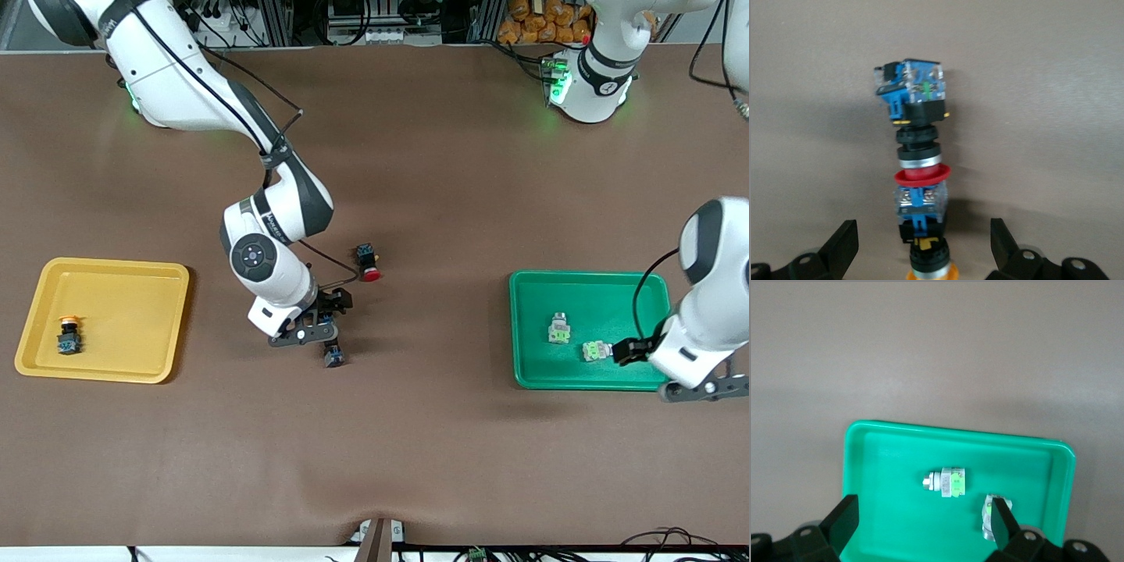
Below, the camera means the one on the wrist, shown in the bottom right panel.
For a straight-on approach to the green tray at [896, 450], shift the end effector 5.7 cm to the left and 0.3 cm up.
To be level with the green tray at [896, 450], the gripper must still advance 19.6 cm.
